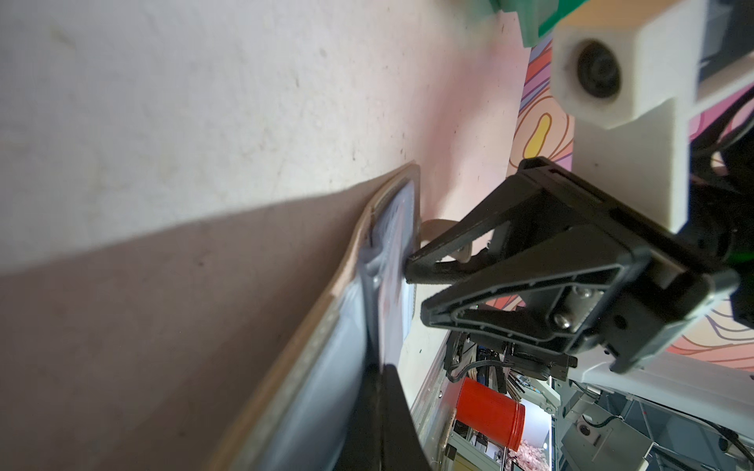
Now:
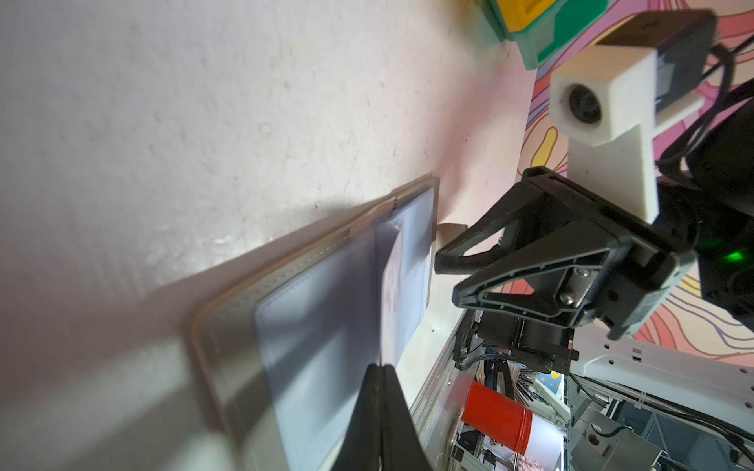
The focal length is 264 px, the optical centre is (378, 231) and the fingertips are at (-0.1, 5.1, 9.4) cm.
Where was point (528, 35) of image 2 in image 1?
[530, 3]
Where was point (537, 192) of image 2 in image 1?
[533, 188]
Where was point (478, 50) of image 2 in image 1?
[469, 20]
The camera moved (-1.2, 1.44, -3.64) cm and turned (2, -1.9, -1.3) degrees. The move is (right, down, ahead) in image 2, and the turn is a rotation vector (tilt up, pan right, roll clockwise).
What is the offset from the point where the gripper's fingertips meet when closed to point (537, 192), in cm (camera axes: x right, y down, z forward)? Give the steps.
Match in image 1: (533, 188)
Lens distortion: small
Without the rotation = (533, 188) rotated by (-2, 1.9, 1.3) degrees = (545, 200)
Parallax in x = 545 − 537 = 8 px, too small to triangulate
Depth by eye ≈ 16.9 cm
Right of the camera = (x − centre x) × depth ÷ focal length = (537 − 378) × 16.9 ÷ 264 = 10.2 cm
Down from the camera = (y − centre y) × depth ÷ focal length = (192 − 231) × 16.9 ÷ 264 = -2.5 cm
From the fingertips = (right, down, depth) − fingertips = (10.2, -2.5, 16.9) − (-0.1, 5.1, 9.4) = (10.3, -7.6, 7.5) cm
Would closing now pinch that exact spot? no
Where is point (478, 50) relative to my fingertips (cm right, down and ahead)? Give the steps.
Match in image 1: (469, 20)
Lens distortion: small, but non-square pixels can throw off triangulation
Depth by eye ≈ 20.5 cm
Right of the camera ≈ 7.8 cm
Down from the camera ≈ -13.2 cm
From the fingertips = (right, down, depth) − fingertips = (7.8, -13.2, 20.5) − (-0.1, 5.1, 9.4) = (7.9, -18.3, 11.1) cm
Would closing now pinch that exact spot? no
